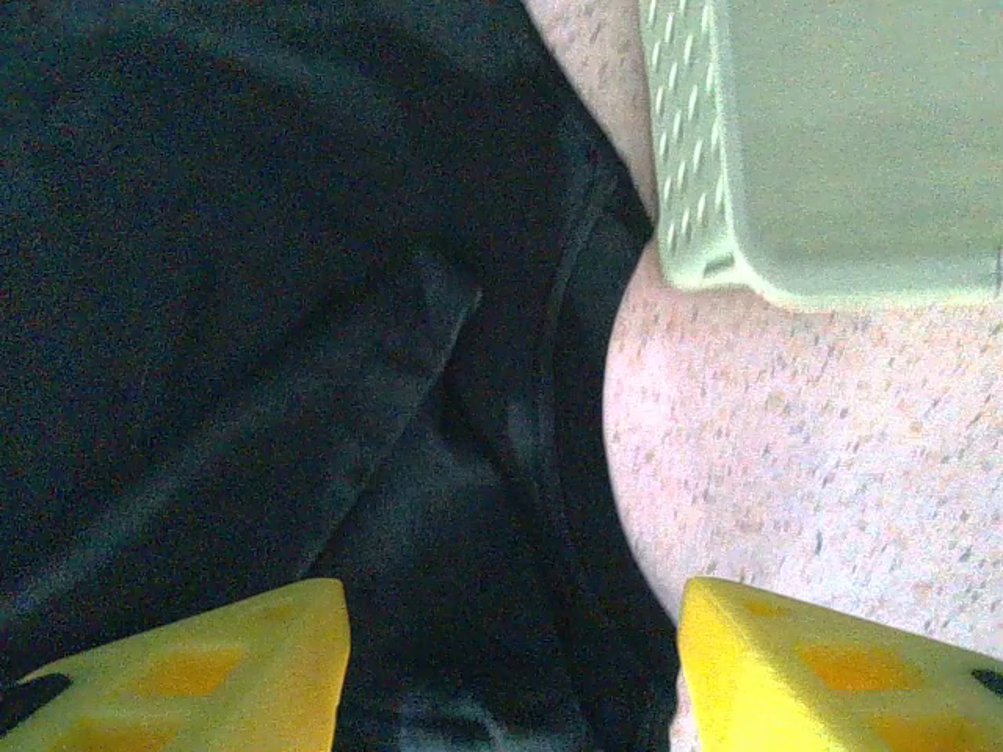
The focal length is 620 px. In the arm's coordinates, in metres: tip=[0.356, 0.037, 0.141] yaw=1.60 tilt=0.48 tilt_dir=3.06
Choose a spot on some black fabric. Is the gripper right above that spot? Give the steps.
Black fabric: at (322, 242)
Going straight down, the gripper lands at: (491, 485)
Error right in the picture ≈ -0.059 m
Error up in the picture ≈ 0.087 m
Picture right, in the arm's axes = (cos(yaw), sin(yaw)) = (cos(1.60), sin(1.60)) = (-0.029, 1.000)
Picture up, in the arm's axes = (-sin(yaw), cos(yaw)) = (-1.000, -0.029)
Move = error right × picture right + error up × picture up = -0.059 × (-0.029, 1.000) + 0.087 × (-1.000, -0.029) = (-0.085, -0.062) m
New position = tip + move = (0.356, 0.037) + (-0.085, -0.062) = (0.271, -0.025) m
Distance to move = √((-0.085)² + (-0.062)²) = 0.105 m
Lined up (within 0.02 m)? 0.105 ≥ 0.02, so no
